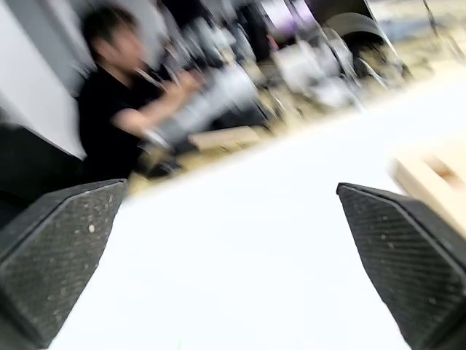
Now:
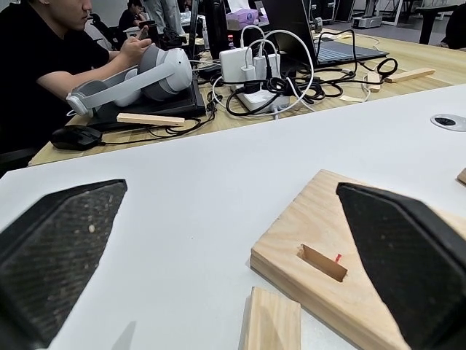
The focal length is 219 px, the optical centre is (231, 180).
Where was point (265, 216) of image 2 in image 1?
hidden
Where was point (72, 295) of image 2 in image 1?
on the gripper
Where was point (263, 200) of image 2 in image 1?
hidden
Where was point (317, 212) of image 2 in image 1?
out of view
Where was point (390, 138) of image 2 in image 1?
out of view
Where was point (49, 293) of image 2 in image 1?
on the gripper
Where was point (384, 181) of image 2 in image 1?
out of view
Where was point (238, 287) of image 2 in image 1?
hidden
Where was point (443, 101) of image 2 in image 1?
out of view
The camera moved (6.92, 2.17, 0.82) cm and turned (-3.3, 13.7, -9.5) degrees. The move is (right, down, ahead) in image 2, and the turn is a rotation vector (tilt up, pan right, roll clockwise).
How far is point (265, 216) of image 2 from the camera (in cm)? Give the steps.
Same point in image 1: hidden, so can't triangulate
Depth ≈ 24.4 cm
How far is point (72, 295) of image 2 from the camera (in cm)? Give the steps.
Same point in image 1: it moves with the camera, so can't triangulate
Depth ≈ 6.0 cm
